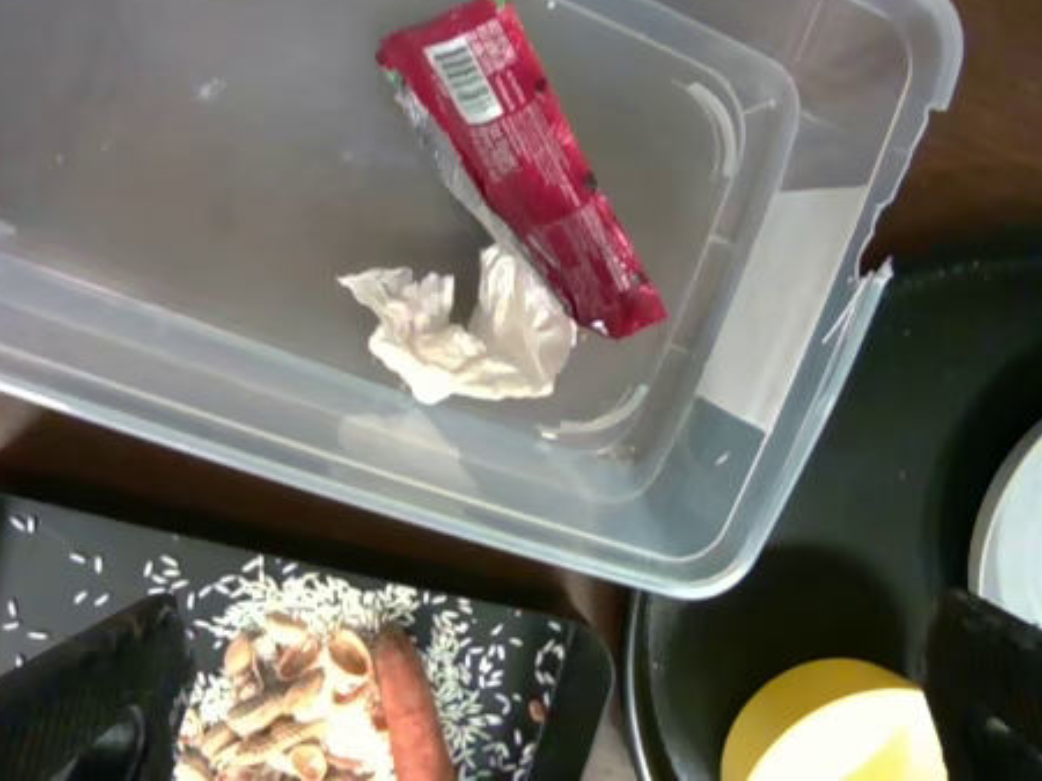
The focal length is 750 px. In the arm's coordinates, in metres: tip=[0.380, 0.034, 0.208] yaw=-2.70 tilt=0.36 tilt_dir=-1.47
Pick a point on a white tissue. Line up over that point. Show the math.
White tissue: pixel (492, 362)
Going straight down, the gripper lands at: (498, 400)
Error right in the picture ≈ -0.003 m
Error up in the picture ≈ 0.013 m
Picture right, in the arm's axes = (cos(yaw), sin(yaw)) = (cos(-2.70), sin(-2.70)) = (-0.904, -0.427)
Picture up, in the arm's axes = (-sin(yaw), cos(yaw)) = (0.427, -0.904)
Move = error right × picture right + error up × picture up = -0.003 × (-0.904, -0.427) + 0.013 × (0.427, -0.904) = (0.008, -0.010) m
New position = tip + move = (0.380, 0.034) + (0.008, -0.010) = (0.388, 0.024) m
Distance to move = √(0.008² + (-0.010)²) = 0.013 m
Lined up already (within 0.02 m)? 0.013 < 0.02, so yes
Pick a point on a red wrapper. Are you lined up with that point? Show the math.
Red wrapper: pixel (459, 61)
Going straight down, the gripper lands at: (498, 400)
Error right in the picture ≈ -0.013 m
Error up in the picture ≈ 0.121 m
Picture right, in the arm's axes = (cos(yaw), sin(yaw)) = (cos(-2.70), sin(-2.70)) = (-0.904, -0.427)
Picture up, in the arm's axes = (-sin(yaw), cos(yaw)) = (0.427, -0.904)
Move = error right × picture right + error up × picture up = -0.013 × (-0.904, -0.427) + 0.121 × (0.427, -0.904) = (0.063, -0.104) m
New position = tip + move = (0.380, 0.034) + (0.063, -0.104) = (0.443, -0.070) m
Distance to move = √(0.063² + (-0.104)²) = 0.122 m
Lined up (within 0.02 m)? 0.122 ≥ 0.02, so no
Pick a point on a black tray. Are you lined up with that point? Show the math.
Black tray: pixel (1010, 320)
Going straight down, the gripper lands at: (498, 400)
Error right in the picture ≈ 0.230 m
Error up in the picture ≈ 0.026 m
Picture right, in the arm's axes = (cos(yaw), sin(yaw)) = (cos(-2.70), sin(-2.70)) = (-0.904, -0.427)
Picture up, in the arm's axes = (-sin(yaw), cos(yaw)) = (0.427, -0.904)
Move = error right × picture right + error up × picture up = 0.230 × (-0.904, -0.427) + 0.026 × (0.427, -0.904) = (-0.197, -0.122) m
New position = tip + move = (0.380, 0.034) + (-0.197, -0.122) = (0.183, -0.088) m
Distance to move = √((-0.197)² + (-0.122)²) = 0.232 m
Lined up (within 0.02 m)? 0.232 ≥ 0.02, so no
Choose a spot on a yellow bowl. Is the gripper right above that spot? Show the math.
Yellow bowl: pixel (834, 724)
Going straight down, the gripper lands at: (498, 400)
Error right in the picture ≈ 0.135 m
Error up in the picture ≈ -0.135 m
Picture right, in the arm's axes = (cos(yaw), sin(yaw)) = (cos(-2.70), sin(-2.70)) = (-0.904, -0.427)
Picture up, in the arm's axes = (-sin(yaw), cos(yaw)) = (0.427, -0.904)
Move = error right × picture right + error up × picture up = 0.135 × (-0.904, -0.427) + (-0.135) × (0.427, -0.904) = (-0.180, 0.064) m
New position = tip + move = (0.380, 0.034) + (-0.180, 0.064) = (0.200, 0.098) m
Distance to move = √((-0.180)² + 0.064²) = 0.191 m
Lined up (within 0.02 m)? 0.191 ≥ 0.02, so no
